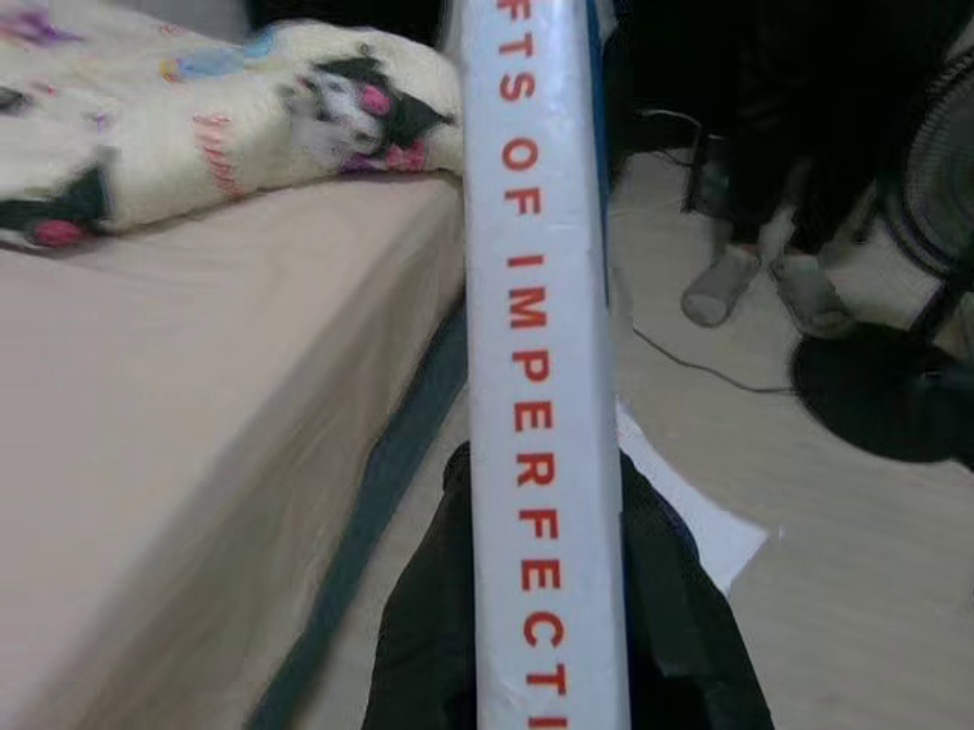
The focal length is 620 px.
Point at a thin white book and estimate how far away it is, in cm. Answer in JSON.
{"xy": [542, 396], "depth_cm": 6.2}
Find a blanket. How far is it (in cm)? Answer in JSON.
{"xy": [130, 151], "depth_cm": 71.4}
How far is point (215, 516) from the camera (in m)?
0.557
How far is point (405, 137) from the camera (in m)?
0.790
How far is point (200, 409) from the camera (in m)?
0.588
